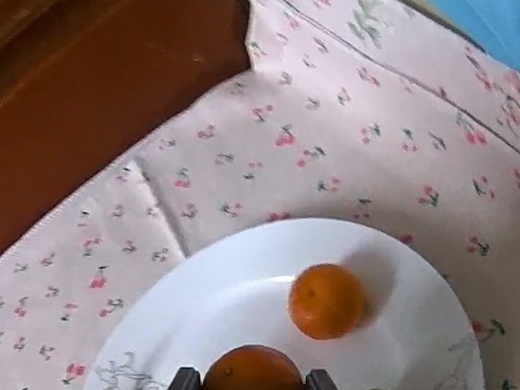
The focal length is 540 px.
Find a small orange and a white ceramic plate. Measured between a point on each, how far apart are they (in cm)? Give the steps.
Small orange: pixel (327, 295), depth ≈ 22.4 cm
White ceramic plate: pixel (226, 299), depth ≈ 28.3 cm
Offset in the image plane ≈ 4.5 cm
Depth offset = 28.3 - 22.4 = 5.9 cm
Distance = √(offset in the image plane² + depth offset²) = √(4.5² + 5.9²) = 7.4 cm
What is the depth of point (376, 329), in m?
0.23
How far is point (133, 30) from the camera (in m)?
0.36
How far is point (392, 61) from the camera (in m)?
0.24
